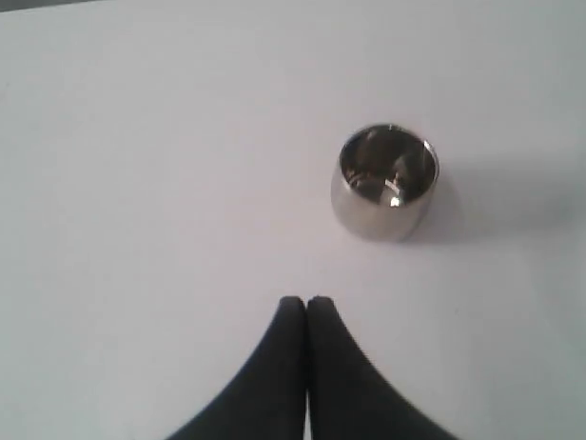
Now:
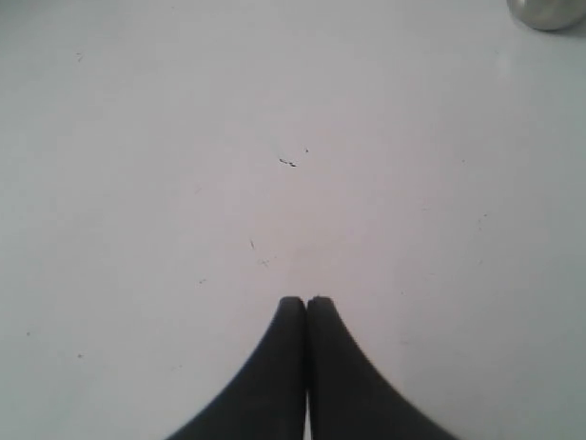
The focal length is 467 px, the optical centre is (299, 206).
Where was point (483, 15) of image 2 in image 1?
[319, 211]
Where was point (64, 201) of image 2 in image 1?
out of view
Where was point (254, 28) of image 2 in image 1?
[79, 224]
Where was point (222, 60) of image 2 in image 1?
[44, 287]
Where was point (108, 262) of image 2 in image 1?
out of view
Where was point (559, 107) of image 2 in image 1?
[383, 359]
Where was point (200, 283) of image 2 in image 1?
out of view
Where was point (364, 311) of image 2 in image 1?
out of view
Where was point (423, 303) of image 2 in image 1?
out of view
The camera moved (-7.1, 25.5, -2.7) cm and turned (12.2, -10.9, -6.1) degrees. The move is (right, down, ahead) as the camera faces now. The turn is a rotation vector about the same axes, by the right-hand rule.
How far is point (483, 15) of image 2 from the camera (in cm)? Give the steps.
Match in image 1: (319, 211)
Lens distortion: small
Without the rotation = (319, 211) rotated by (-12.2, 10.9, 6.1) degrees = (406, 321)
Disparity in y = 321 - 15 = 306 px
Pixels from centre = 321 - 206 = 115 px
Depth = (focal length * move down - pixels from centre * move ahead) / disparity = (467 * 25.5 - 115 * (-2.7)) / 306 = (11908.5 - (-310.5)) / 306 = 12219 / 306 = 39.9 cm
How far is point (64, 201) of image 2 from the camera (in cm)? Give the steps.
Match in image 1: out of view, so can't triangulate
Estimated depth: about 31.8 cm
